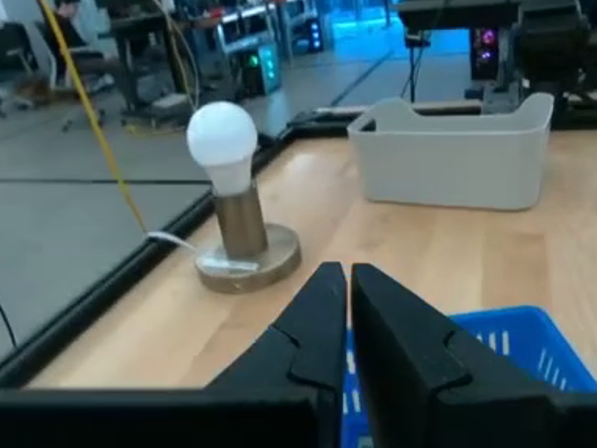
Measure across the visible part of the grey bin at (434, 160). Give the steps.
Actual span ≈ 18.2 cm
Edge pixels: (354, 151), (546, 151)
Span in pixels = 546 − 354 = 192 px
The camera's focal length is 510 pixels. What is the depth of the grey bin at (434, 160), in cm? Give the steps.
Depth = focal length × actual span ÷ span in pixels = 510 × 18.2 ÷ 192 = 48.3 cm
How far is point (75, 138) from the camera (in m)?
4.603
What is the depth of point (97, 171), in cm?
357.4
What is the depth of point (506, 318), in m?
0.273
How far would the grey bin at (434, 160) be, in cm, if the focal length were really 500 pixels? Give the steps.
Depth = focal length × actual span ÷ span in pixels = 500 × 18.2 ÷ 192 = 47.4 cm
